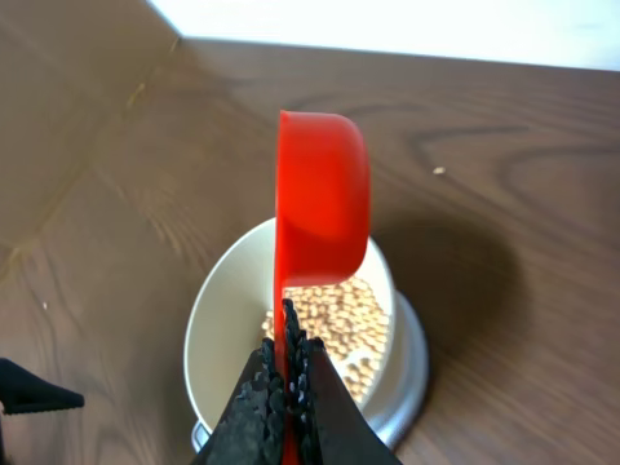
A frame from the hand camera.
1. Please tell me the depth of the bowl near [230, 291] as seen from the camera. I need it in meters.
0.345 meters
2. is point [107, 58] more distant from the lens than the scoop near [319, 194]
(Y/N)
Y
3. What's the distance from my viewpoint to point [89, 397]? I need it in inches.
20.2 inches
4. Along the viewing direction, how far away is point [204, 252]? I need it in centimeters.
52.2 centimeters
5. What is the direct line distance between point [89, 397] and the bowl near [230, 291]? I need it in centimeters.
31.8 centimeters
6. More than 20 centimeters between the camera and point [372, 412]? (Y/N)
Y
